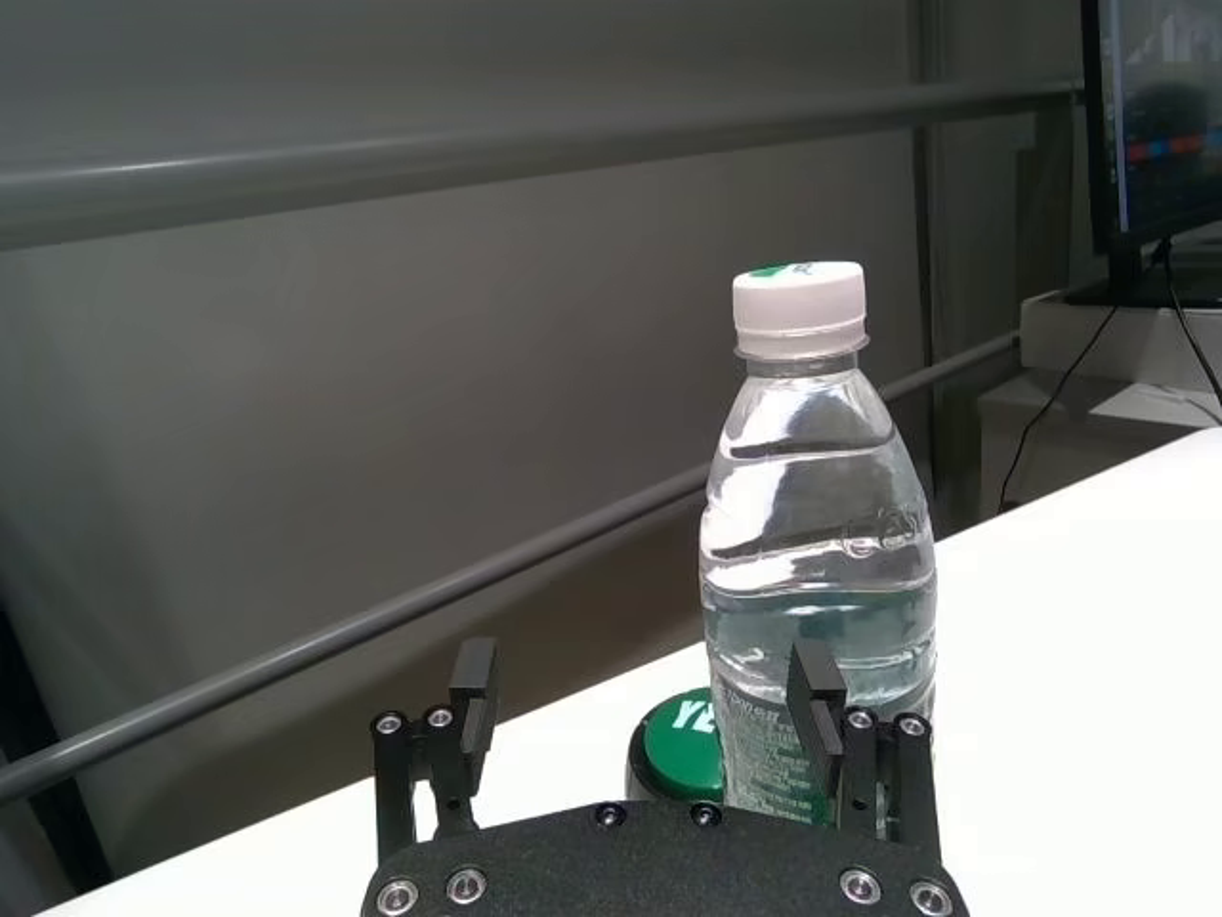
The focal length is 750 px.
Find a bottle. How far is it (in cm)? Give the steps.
Position in the image: (816, 539)
Edge pixels: (701, 542), (932, 542)
Size in pixels = 932 - 701 = 231 px
True size ≈ 6.0 cm
Distance = focal length * true size / size in pixels = 750 * 6.0 / 231 = 19.5 cm
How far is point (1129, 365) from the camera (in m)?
0.967
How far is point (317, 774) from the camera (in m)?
0.836
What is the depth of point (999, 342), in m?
1.100
